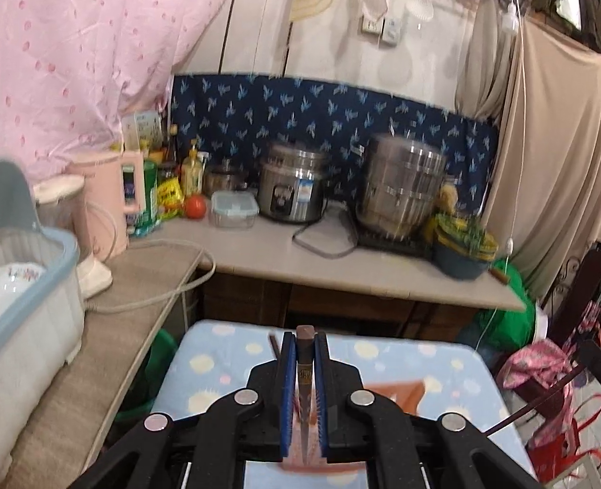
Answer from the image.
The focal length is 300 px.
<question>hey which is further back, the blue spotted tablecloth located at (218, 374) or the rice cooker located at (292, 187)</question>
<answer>rice cooker</answer>
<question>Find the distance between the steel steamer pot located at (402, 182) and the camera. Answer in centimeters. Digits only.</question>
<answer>86.3</answer>
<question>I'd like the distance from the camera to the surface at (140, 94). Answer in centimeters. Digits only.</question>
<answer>88.1</answer>
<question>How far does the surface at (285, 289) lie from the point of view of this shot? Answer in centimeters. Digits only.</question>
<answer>90.9</answer>
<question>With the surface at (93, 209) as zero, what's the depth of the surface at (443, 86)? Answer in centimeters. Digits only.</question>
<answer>59.0</answer>
